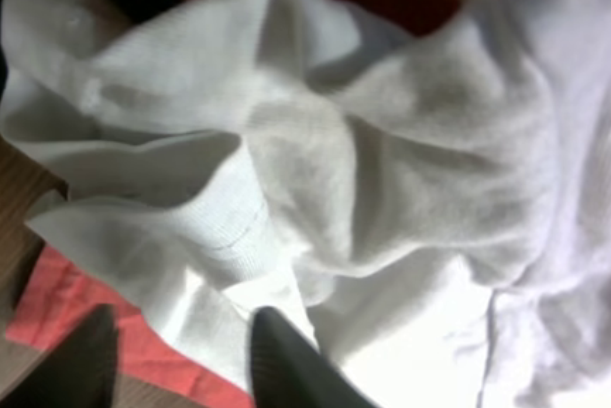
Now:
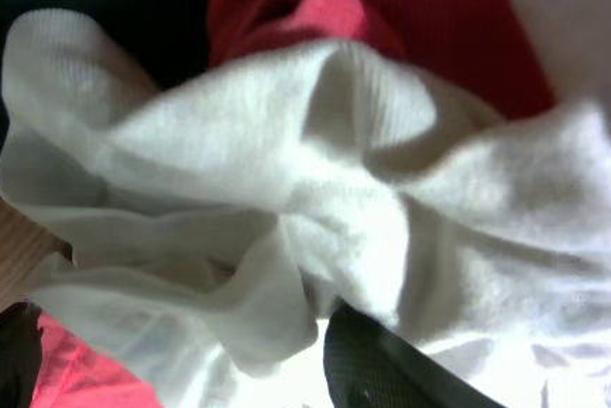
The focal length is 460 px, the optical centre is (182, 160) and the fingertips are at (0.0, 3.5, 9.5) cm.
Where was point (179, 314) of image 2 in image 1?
[161, 237]
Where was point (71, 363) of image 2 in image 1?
[69, 300]
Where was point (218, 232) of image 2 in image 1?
[192, 155]
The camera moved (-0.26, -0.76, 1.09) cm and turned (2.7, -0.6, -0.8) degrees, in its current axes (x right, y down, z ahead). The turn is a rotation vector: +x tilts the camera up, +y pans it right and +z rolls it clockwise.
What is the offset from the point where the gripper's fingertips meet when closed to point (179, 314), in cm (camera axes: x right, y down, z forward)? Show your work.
Match in image 1: (161, 237)
Lens distortion: small
Without the rotation = (161, 237) rotated by (-2.7, 0.6, 0.8) degrees = (164, 259)
Disparity in y = 259 - 314 = -55 px
Pixels from centre = 259 - 160 = 99 px
Depth = (focal length * move down - pixels from centre * move ahead) / disparity = (460 * (-0.76) - 99 * 1.09) / (-55) = (-349.6 - 107.91) / (-55) = -457.51 / (-55) = 8.3 cm
Right of the camera = (x - centre x) * depth / focal length = (179 - 182) * 8.3 / 460 = -0.1 cm
Down from the camera = (y - centre y) * depth / focal length = (314 - 160) * 8.3 / 460 = 2.8 cm
From the fingertips = (right, down, depth) - fingertips = (-0.1, 2.8, 8.3) - (0.0, 3.5, 9.5) = (-0.1, -0.7, -1.2) cm
Between the fingers? maybe
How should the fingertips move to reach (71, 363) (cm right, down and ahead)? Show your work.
Match in image 1: (69, 300)
Lens distortion: small
Without the rotation = (69, 300) rotated by (-2.7, 0.6, 0.8) degrees = (70, 322)
Disparity in y = 322 - 363 = -41 px
Pixels from centre = 322 - 160 = 162 px
Depth = (focal length * move down - pixels from centre * move ahead) / disparity = (460 * (-0.76) - 162 * 1.09) / (-41) = (-349.6 - 176.58) / (-41) = -526.18 / (-41) = 12.8 cm
Right of the camera = (x - centre x) * depth / focal length = (71 - 182) * 12.8 / 460 = -3.1 cm
Down from the camera = (y - centre y) * depth / focal length = (363 - 160) * 12.8 / 460 = 5.6 cm
From the fingertips = (right, down, depth) - fingertips = (-3.1, 5.6, 12.8) - (0.0, 3.5, 9.5) = (-3.1, 2.1, 3.3) cm
Between the fingers? no
